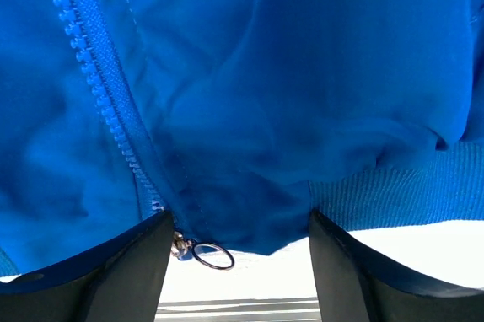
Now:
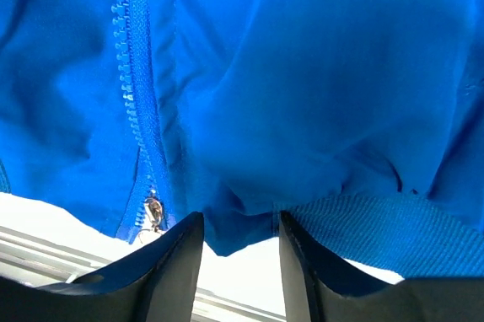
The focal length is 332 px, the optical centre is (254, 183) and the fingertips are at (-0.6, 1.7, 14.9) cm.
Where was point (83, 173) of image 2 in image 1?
[86, 232]
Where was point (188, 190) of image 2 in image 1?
[204, 209]
